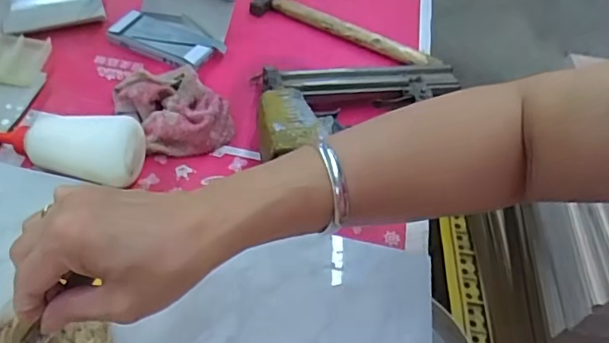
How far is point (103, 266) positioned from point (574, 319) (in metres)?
0.55

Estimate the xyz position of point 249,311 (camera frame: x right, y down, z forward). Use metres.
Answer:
(-0.043, 0.108, 0.419)

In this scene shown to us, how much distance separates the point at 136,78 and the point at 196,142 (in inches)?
4.55

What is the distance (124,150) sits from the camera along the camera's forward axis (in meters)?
0.47

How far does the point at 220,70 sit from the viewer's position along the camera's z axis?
2.130 ft

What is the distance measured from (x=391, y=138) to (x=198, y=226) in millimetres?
133

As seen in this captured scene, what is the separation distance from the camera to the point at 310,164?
1.087ft

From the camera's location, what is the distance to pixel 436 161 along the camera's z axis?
34.1 cm

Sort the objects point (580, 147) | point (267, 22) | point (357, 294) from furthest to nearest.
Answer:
point (267, 22) → point (357, 294) → point (580, 147)

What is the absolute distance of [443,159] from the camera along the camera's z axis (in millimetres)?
342

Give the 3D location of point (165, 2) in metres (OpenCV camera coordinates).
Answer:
(-0.175, -0.214, 0.662)

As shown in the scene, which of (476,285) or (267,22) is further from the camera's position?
(476,285)

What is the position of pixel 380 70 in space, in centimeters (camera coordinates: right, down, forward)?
(8.1, -11.0, 59.4)

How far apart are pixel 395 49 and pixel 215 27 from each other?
22.5cm

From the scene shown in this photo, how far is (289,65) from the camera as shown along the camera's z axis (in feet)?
2.18

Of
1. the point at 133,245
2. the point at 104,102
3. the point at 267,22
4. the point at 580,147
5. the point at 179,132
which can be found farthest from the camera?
the point at 267,22

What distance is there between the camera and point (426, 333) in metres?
0.43

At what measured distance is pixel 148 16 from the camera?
65.0cm

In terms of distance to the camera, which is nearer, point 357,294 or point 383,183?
point 383,183

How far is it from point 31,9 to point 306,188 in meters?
0.53

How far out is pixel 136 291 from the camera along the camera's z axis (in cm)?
28.4

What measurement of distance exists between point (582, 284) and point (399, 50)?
0.32 metres

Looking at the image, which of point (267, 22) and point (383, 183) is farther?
point (267, 22)
